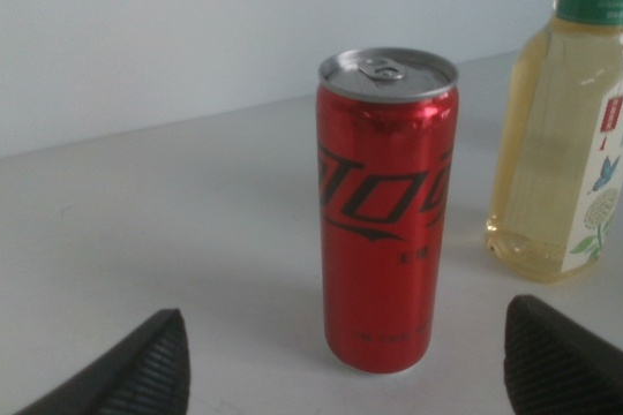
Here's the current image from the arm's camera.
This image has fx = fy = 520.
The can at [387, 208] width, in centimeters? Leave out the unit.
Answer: 5.3
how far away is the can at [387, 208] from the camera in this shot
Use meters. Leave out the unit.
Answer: 0.202
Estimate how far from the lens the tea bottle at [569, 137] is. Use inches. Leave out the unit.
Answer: 10.8
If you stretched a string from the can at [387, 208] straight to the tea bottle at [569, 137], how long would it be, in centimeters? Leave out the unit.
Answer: 13.1
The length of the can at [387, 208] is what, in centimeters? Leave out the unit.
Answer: 15.5
